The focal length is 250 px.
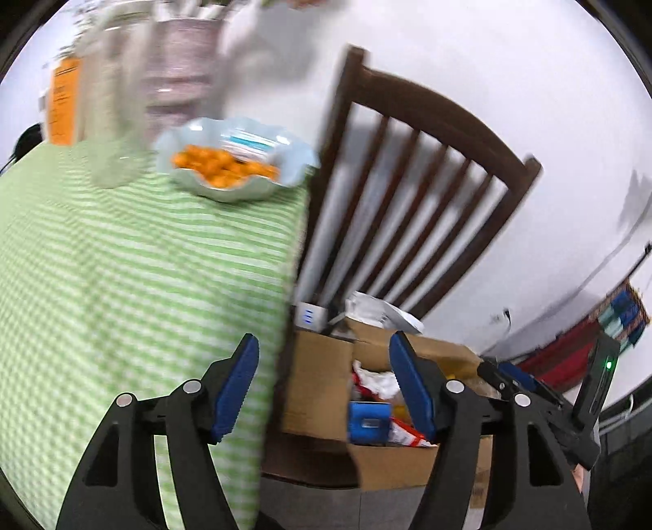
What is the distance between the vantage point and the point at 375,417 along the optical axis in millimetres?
281

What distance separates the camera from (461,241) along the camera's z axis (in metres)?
0.472

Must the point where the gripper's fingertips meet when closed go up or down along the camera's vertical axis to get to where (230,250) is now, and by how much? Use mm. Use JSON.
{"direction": "up", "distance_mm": 59}

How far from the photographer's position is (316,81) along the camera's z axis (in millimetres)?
360

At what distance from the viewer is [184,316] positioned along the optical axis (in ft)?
0.605

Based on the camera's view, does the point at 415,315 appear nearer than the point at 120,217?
No

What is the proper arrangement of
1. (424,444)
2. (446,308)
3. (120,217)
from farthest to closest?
(446,308), (424,444), (120,217)

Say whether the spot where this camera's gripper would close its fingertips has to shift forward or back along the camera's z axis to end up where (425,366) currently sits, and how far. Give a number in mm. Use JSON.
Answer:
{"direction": "back", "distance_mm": 45}

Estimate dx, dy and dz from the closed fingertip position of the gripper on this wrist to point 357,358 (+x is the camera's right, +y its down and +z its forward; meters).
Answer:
(0.058, 0.103, 0.259)

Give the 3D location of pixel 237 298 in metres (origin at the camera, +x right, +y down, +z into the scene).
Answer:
(-0.075, 0.021, 0.213)

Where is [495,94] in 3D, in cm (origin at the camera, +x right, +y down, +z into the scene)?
(34.6, -35.9, 31.0)

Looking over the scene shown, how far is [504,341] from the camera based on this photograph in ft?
3.222

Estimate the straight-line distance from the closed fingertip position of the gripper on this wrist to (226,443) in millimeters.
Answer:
105

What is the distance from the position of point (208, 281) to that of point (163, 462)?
0.160 metres

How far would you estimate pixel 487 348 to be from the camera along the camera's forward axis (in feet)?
3.384

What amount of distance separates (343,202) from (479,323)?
840 mm

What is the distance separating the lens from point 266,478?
0.338 m

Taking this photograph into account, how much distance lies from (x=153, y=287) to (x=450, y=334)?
106.8 cm

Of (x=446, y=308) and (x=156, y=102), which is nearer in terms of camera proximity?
(x=156, y=102)

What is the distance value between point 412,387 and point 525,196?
477 millimetres

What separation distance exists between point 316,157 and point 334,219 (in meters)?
0.148

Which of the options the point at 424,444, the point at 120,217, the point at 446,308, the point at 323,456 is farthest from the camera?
the point at 446,308

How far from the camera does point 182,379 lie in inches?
6.03

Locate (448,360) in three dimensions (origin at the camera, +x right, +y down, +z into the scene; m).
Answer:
(0.234, 0.159, 0.402)

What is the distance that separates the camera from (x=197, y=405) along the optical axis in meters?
0.065

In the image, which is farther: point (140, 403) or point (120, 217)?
point (120, 217)

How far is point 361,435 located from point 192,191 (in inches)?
14.26
